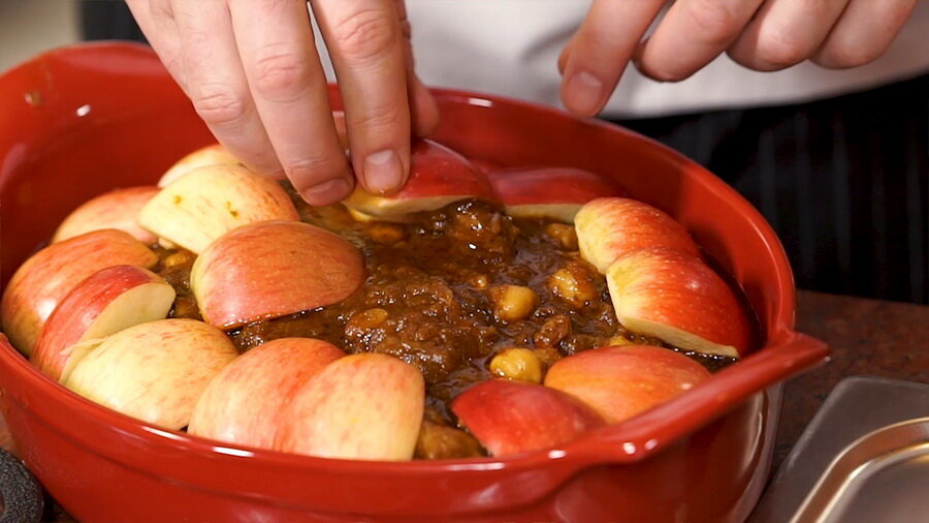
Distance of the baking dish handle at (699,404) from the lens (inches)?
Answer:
17.8 inches
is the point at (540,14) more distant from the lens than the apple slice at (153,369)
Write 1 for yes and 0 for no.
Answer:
1
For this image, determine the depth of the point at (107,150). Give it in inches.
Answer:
26.9 inches
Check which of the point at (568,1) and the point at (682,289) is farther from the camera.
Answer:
the point at (568,1)
